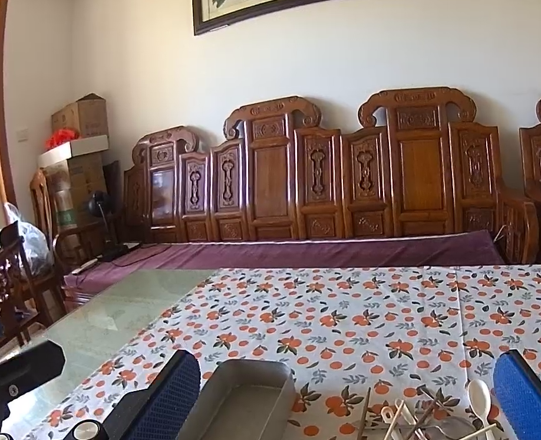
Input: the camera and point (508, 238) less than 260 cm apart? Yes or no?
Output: yes
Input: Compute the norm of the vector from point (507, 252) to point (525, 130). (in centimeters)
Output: ~59.5 cm
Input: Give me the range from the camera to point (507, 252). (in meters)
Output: ~1.094 m
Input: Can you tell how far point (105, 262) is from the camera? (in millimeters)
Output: ~1859 mm
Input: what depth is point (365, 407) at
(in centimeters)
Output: ~45.0 cm
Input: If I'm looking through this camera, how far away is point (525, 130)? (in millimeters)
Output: ~1250 mm
